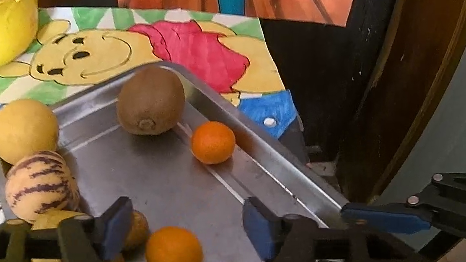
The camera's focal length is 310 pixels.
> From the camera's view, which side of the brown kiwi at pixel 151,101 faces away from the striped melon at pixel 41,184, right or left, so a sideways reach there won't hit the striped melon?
right
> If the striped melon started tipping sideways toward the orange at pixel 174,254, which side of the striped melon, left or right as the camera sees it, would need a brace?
right
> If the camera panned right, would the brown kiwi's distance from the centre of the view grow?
yes
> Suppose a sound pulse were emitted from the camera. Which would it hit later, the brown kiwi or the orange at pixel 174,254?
the brown kiwi
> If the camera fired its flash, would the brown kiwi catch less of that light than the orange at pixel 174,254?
yes
